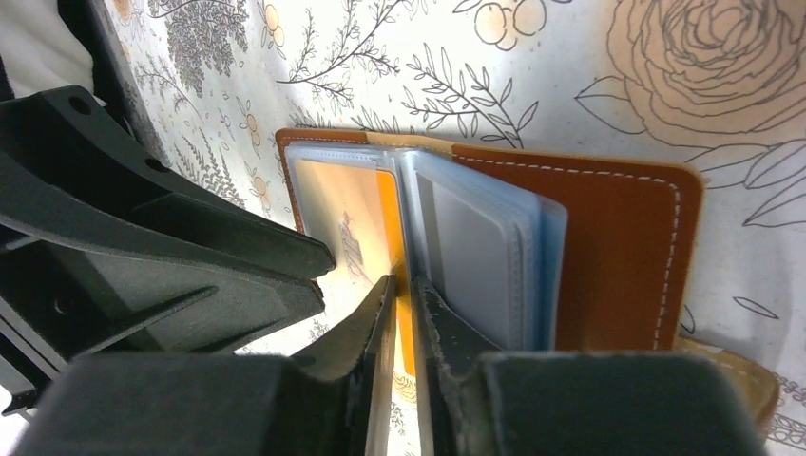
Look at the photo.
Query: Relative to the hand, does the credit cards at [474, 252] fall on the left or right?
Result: right
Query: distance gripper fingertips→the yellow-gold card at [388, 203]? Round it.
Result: 3 cm
